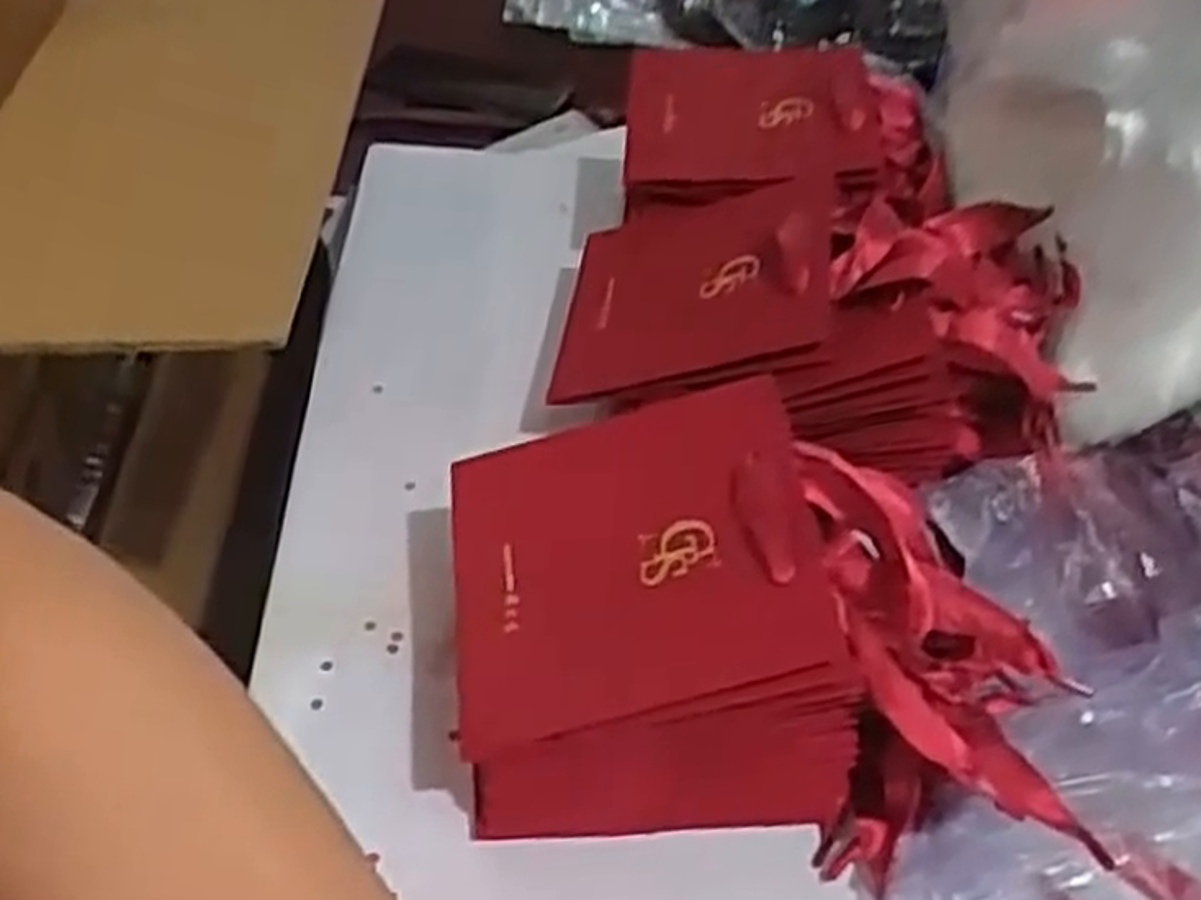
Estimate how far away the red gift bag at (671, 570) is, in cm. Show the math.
Edges: (455, 617), (813, 523)
Real span ≈ 14.0 cm
Apparent span = √((813 - 455)² + (617 - 523)²) = 370 px
Focal length ≈ 1270 px
Depth = focal length · real span / apparent span = 1270 · 14.0 / 370 = 48.1 cm
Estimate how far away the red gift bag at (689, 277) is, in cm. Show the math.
Edges: (547, 402), (831, 186)
Real span ≈ 17.7 cm
Apparent span = √((831 - 547)² + (402 - 186)²) = 357 px
Depth = focal length · real span / apparent span = 1270 · 17.7 / 357 = 63.0 cm
